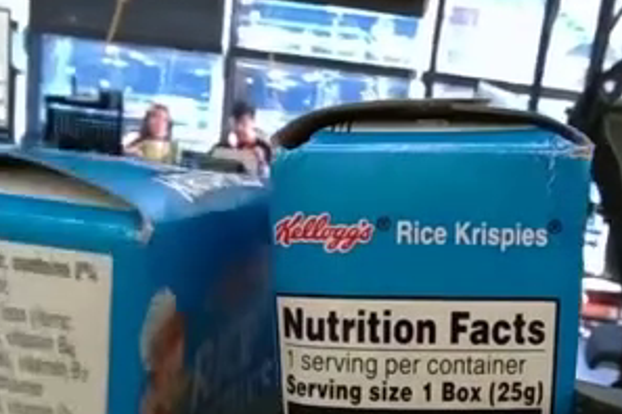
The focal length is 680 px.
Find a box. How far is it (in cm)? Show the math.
Pixel: (430, 195)
Edges: (281, 382), (572, 382)
Apparent span = 572 - 281 = 291 px
Physical span: about 3.7 cm
Depth = focal length * physical span / apparent span = 680 * 3.7 / 291 = 8.6 cm
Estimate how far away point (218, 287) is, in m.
0.10
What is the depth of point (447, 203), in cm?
8.1
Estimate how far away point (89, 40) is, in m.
4.25
